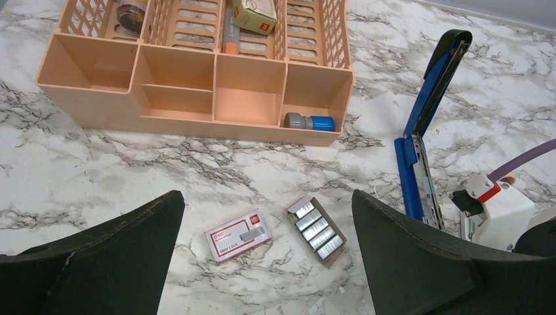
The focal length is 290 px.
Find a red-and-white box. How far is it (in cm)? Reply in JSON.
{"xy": [244, 233], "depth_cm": 32.2}
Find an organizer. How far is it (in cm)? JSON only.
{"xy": [151, 82], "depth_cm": 34.5}
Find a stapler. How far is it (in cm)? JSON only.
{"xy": [454, 42], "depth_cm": 32.3}
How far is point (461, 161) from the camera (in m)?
0.437
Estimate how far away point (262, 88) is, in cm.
37.2
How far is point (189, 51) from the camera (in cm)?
30.8
